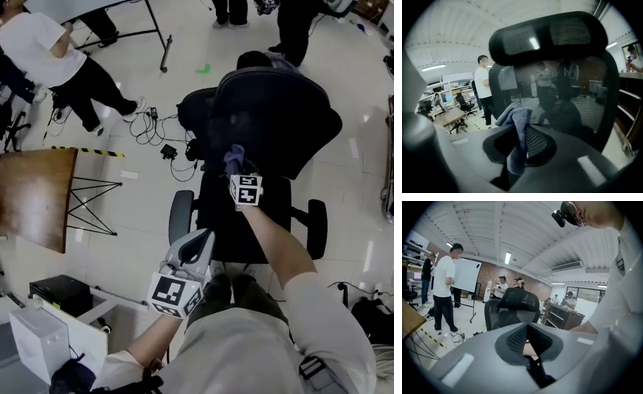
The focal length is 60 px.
Estimate depth: the point at (502, 119).
Around 9.7 centimetres
